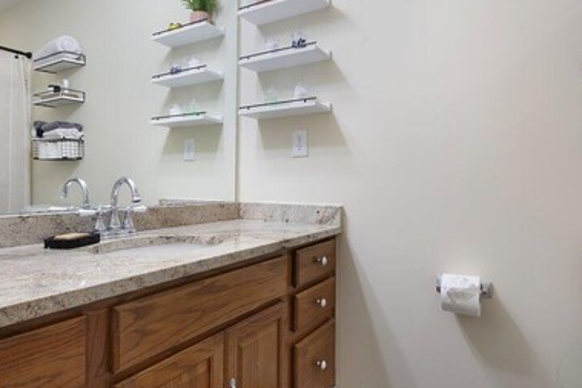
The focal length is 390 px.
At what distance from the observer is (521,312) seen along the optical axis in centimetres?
141

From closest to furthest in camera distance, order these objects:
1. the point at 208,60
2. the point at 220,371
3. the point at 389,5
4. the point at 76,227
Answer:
1. the point at 220,371
2. the point at 76,227
3. the point at 389,5
4. the point at 208,60

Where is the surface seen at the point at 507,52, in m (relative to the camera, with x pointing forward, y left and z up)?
(1.39, -0.78, 0.51)

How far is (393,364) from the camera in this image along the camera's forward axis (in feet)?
5.43

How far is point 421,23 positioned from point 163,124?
1175mm

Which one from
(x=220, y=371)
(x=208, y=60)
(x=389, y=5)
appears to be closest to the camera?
(x=220, y=371)

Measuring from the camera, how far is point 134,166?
157cm

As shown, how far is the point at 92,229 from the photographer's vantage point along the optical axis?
1.35m

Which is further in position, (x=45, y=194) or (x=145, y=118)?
(x=145, y=118)

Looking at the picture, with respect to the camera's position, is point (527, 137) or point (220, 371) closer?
point (220, 371)

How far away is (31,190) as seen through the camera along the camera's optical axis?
1.21 meters

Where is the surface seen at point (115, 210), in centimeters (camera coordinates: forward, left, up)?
(140, 64, -6)

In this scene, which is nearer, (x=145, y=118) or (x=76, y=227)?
(x=76, y=227)

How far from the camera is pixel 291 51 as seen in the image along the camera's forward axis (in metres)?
1.67

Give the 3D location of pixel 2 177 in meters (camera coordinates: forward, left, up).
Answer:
(1.15, 0.87, 0.05)

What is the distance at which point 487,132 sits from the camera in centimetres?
144

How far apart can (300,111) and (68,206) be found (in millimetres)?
1002

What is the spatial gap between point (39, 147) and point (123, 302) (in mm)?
729

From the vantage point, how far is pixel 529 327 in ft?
4.61

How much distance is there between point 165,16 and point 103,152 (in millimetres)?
700

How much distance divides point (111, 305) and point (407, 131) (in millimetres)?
1251

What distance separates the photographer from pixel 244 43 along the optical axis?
1973mm

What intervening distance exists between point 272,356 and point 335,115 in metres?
1.03
